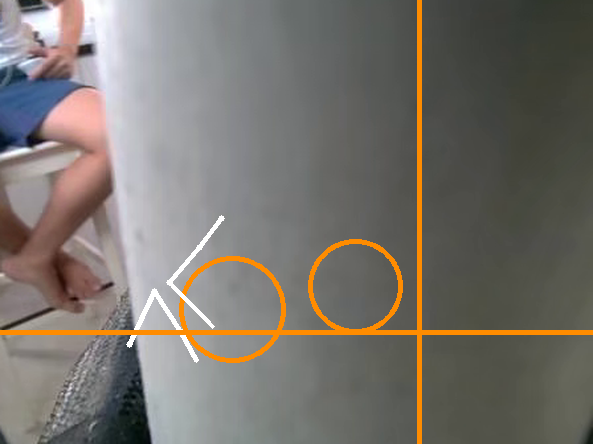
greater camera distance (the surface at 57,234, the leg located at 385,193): The surface at 57,234
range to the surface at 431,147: 0.05 meters
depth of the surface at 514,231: 0.05 meters
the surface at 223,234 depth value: 0.05 meters
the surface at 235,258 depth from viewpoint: 0.05 meters
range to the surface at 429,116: 0.05 meters
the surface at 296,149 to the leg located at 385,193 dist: 0.01 meters
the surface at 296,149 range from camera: 0.05 meters
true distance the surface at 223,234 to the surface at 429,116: 0.02 meters
